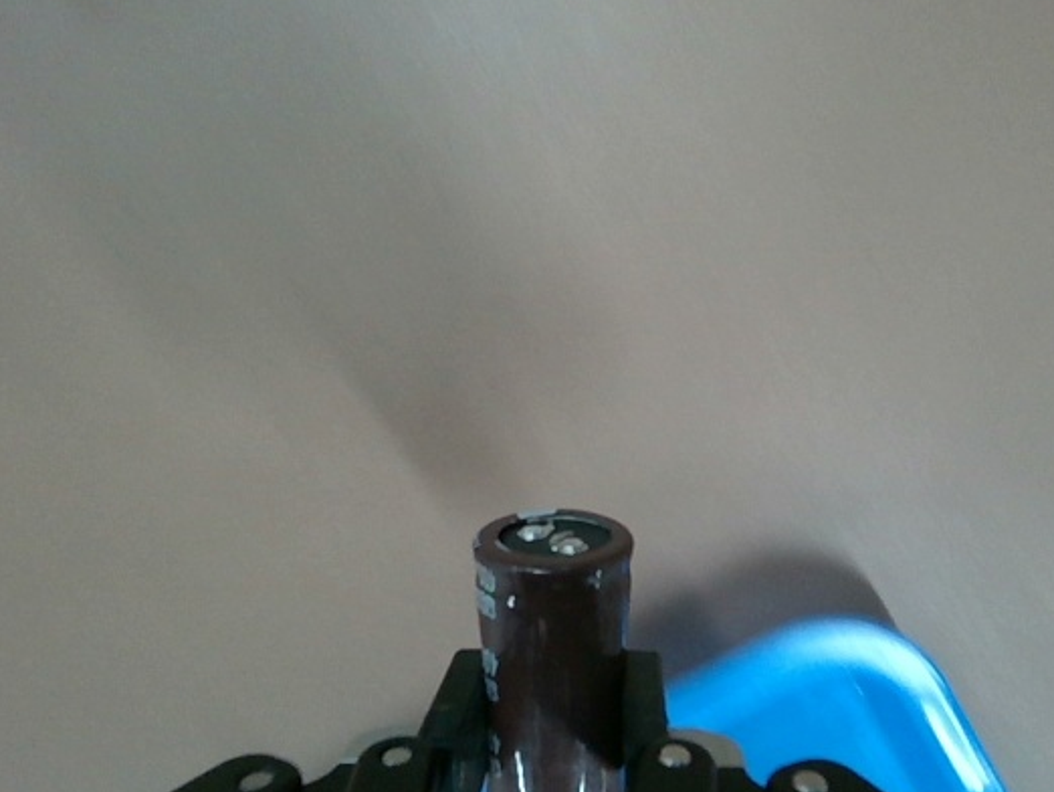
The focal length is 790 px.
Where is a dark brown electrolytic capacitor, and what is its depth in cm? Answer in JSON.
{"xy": [550, 566], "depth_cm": 13.4}
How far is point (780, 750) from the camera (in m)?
0.264
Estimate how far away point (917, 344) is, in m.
0.242
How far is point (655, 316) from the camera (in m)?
0.243
